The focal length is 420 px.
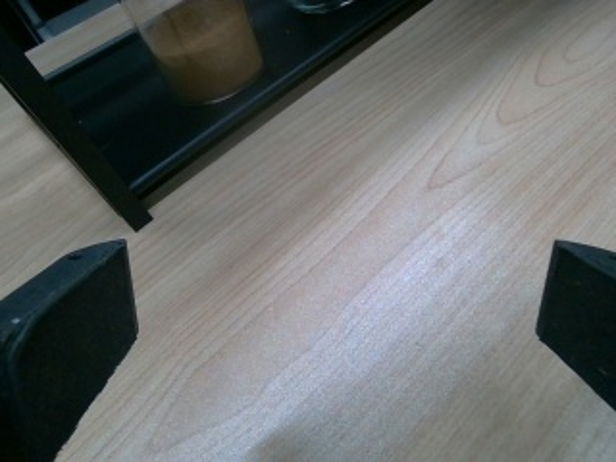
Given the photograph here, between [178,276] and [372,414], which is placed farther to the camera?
[178,276]

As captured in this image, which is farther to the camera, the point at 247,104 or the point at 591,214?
the point at 247,104

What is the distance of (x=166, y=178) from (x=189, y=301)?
0.241ft

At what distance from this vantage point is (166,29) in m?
0.174

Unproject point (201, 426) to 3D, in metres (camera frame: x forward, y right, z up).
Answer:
(0.106, -0.028, -0.050)

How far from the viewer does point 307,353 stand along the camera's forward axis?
0.113 meters

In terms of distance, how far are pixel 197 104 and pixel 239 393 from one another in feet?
0.469

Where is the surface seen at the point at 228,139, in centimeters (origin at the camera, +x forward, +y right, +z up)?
(20.1, -3.9, 4.4)

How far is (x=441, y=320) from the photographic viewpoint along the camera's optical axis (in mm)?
110

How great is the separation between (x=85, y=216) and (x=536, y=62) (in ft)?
0.678

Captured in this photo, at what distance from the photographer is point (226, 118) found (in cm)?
18.7

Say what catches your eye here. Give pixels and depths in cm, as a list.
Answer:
- shaker (199, 45): 18.0 cm

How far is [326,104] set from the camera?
199 millimetres

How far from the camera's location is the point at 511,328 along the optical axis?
0.104 meters

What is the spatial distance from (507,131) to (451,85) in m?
0.042

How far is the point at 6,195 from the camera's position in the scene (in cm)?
21.1

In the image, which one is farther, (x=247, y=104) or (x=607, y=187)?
(x=247, y=104)

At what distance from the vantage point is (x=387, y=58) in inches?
8.41
